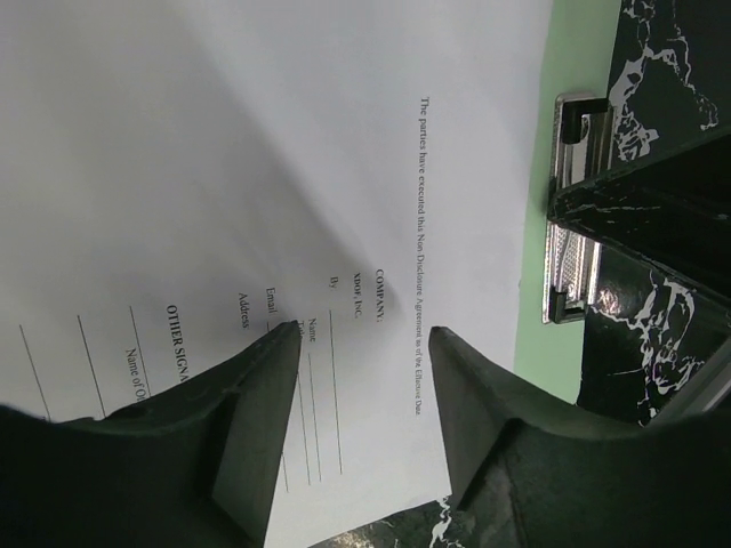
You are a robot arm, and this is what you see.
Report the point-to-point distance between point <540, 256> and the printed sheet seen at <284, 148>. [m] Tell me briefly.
Around 0.121 m, point to point.
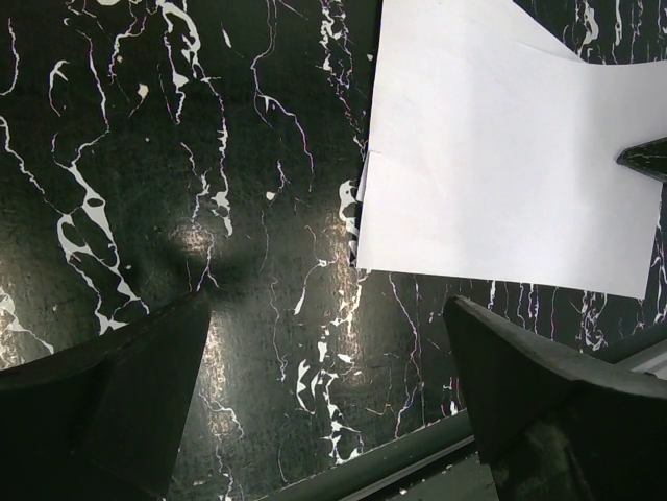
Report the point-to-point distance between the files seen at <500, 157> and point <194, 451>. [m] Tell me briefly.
Around 0.327 m, point to point.
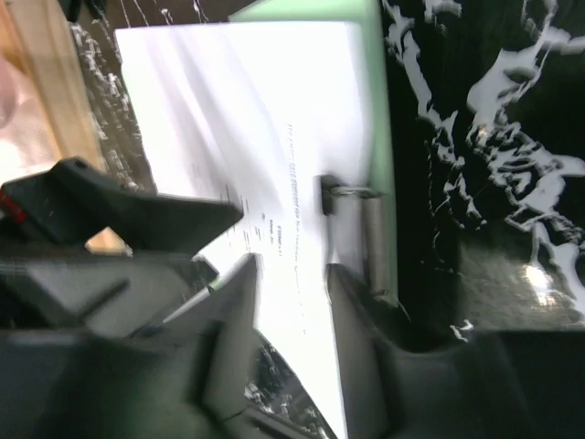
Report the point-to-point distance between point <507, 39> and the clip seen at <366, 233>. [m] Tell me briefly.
Around 0.076 m, point to point.
